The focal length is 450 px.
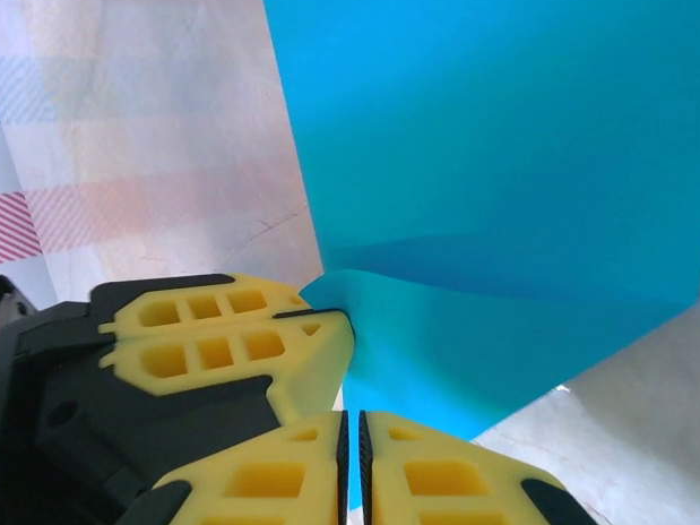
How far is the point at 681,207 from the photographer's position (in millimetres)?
69

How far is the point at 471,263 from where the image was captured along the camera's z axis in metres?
0.098

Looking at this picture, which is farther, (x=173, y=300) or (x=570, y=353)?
(x=173, y=300)

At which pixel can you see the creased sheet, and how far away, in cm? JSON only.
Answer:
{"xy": [498, 163], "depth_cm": 8.8}

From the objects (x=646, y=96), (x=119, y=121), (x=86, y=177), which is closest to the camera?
(x=646, y=96)

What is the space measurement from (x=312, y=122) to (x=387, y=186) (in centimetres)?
3.2

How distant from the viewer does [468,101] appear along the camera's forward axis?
8.9 cm

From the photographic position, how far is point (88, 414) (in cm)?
9.0

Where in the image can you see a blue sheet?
(352, 418)

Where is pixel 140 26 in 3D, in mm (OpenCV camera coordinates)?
(-91, -102, 191)

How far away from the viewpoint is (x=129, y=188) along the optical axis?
0.255 metres

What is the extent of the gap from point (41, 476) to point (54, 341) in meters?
0.030

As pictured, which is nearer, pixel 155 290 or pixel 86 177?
pixel 155 290

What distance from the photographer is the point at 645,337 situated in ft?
0.259

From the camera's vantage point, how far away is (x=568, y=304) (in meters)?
0.084

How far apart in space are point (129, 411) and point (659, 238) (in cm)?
10.3

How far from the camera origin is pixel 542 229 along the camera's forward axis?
85mm

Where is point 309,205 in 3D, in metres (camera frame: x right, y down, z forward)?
(-0.013, -0.018, 0.137)
